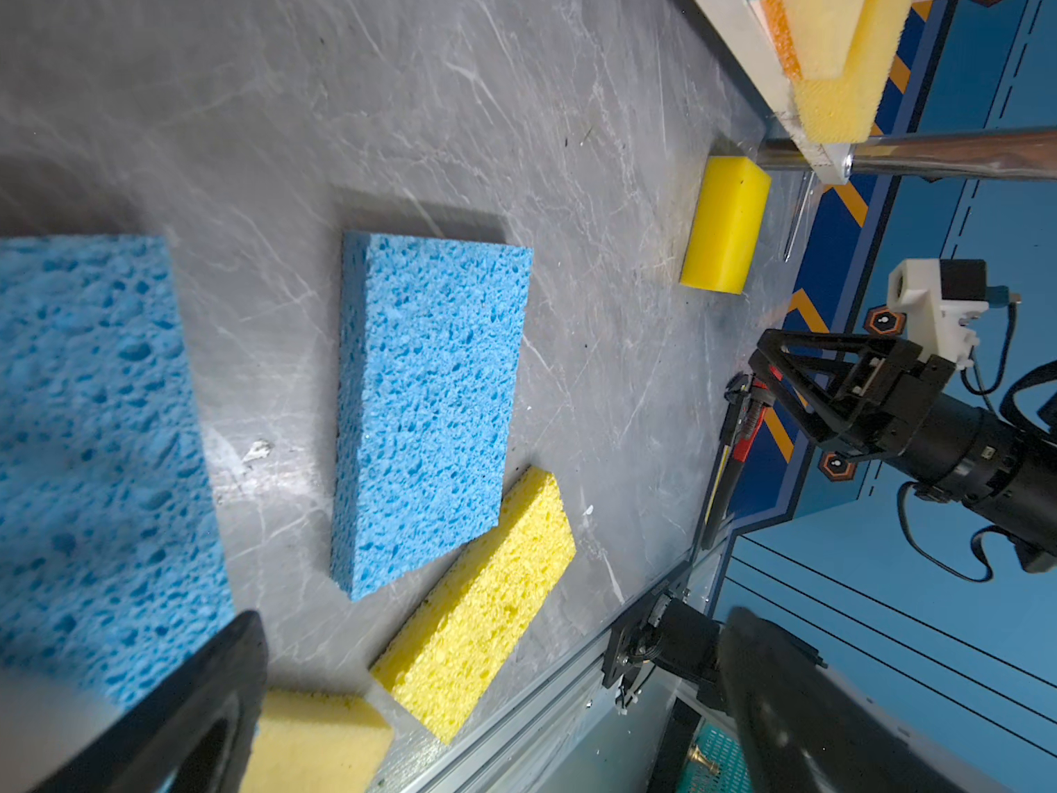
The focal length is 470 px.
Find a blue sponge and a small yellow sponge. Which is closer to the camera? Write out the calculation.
Blue sponge: pixel (430, 295), depth ~ 15.5 cm
Small yellow sponge: pixel (439, 663), depth ~ 21.5 cm
Depths: 15.5 < 21.5
Closer to the camera: blue sponge
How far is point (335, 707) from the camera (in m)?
0.179
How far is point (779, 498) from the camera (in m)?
0.719
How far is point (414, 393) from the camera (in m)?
0.161
